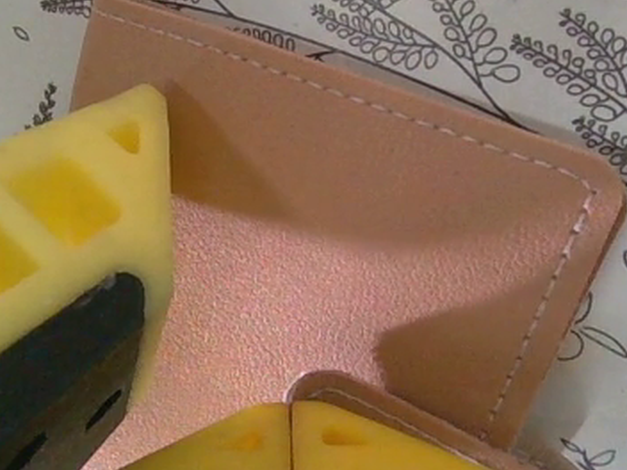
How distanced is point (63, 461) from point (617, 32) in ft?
0.272

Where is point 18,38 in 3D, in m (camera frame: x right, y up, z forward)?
(-0.050, 0.033, 0.112)

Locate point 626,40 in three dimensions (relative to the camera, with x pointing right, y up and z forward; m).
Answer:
(0.039, 0.024, 0.087)

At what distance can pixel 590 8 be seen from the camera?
0.285ft

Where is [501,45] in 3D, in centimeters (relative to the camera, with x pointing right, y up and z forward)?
(2.5, 2.5, 9.1)

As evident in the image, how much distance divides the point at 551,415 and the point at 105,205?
71 mm

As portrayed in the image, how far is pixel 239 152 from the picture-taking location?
96 millimetres

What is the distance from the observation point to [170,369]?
11.3 cm

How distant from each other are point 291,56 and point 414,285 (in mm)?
35

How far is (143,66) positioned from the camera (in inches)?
3.83

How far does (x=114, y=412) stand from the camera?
8.4 cm

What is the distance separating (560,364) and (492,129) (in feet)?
0.123

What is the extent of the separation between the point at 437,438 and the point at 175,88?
5.9 cm

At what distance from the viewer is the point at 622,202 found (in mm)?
92

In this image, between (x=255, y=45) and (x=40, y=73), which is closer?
(x=255, y=45)

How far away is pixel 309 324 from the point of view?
10.1cm

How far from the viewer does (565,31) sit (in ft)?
0.290

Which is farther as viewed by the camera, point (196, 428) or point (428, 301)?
point (196, 428)

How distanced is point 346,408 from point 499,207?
0.112 feet

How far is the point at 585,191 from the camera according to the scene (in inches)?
3.38
